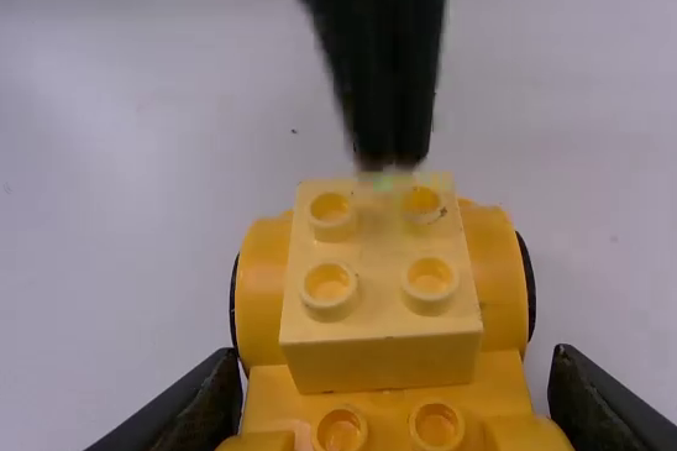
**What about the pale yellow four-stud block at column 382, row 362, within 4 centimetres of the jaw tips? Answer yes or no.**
yes

